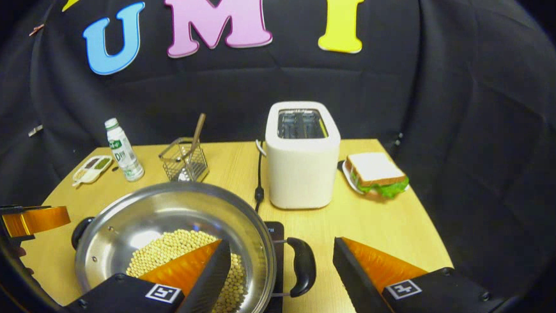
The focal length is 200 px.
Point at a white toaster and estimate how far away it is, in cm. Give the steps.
Location: (302, 137)
Endpoints: (266, 155), (338, 155)
Size in the image = 338 - 266 = 72 px
True size: about 11.1 cm
Depth = focal length * true size / size in the image = 200 * 11.1 / 72 = 30.8 cm
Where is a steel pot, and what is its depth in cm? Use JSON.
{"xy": [169, 207], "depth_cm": 25.3}
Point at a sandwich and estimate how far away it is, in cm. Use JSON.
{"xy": [379, 178], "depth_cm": 36.0}
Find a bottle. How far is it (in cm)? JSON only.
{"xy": [117, 141], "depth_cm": 41.2}
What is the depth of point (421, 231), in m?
0.29
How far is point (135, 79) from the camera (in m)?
0.60
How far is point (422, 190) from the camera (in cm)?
71.0
